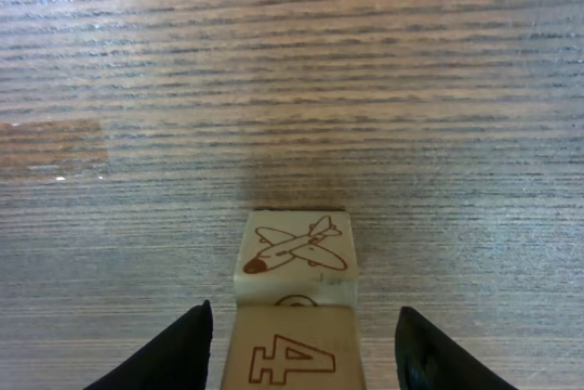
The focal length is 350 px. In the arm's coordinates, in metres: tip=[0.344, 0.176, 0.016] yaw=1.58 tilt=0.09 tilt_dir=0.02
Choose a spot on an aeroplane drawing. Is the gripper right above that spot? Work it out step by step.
Aeroplane drawing: pixel (291, 247)
Where the gripper would land: (303, 257)
Offset right in the image ≈ -0.003 m
Offset up in the image ≈ 0.019 m
Image right, in the arm's axes = (cos(yaw), sin(yaw)) = (cos(1.58), sin(1.58)) = (-0.009, 1.000)
Image up, in the arm's axes = (-sin(yaw), cos(yaw)) = (-1.000, -0.009)
Move = offset right × image right + offset up × image up = -0.003 × (-0.009, 1.000) + 0.019 × (-1.000, -0.009) = (-0.019, -0.003) m
Goal = tip + move = (0.344, 0.176) + (-0.019, -0.003) = (0.325, 0.173) m
Distance to move = √((-0.019)² + (-0.003)²) = 0.019 m
Lined up (within 0.02 m)? 0.019 < 0.02, so yes
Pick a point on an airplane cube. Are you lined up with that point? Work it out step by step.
Airplane cube: pixel (296, 271)
Where the gripper would land: (303, 257)
Offset right in the image ≈ -0.002 m
Offset up in the image ≈ 0.019 m, after correcting for the viewing angle (in raw pixels, the point is below the landing spot)
Image right, in the arm's axes = (cos(yaw), sin(yaw)) = (cos(1.58), sin(1.58)) = (-0.009, 1.000)
Image up, in the arm's axes = (-sin(yaw), cos(yaw)) = (-1.000, -0.009)
Move = offset right × image right + offset up × image up = -0.002 × (-0.009, 1.000) + 0.019 × (-1.000, -0.009) = (-0.019, -0.002) m
Goal = tip + move = (0.344, 0.176) + (-0.019, -0.002) = (0.325, 0.174) m
Distance to move = √((-0.019)² + (-0.002)²) = 0.019 m
Lined up (within 0.02 m)? 0.019 < 0.02, so yes
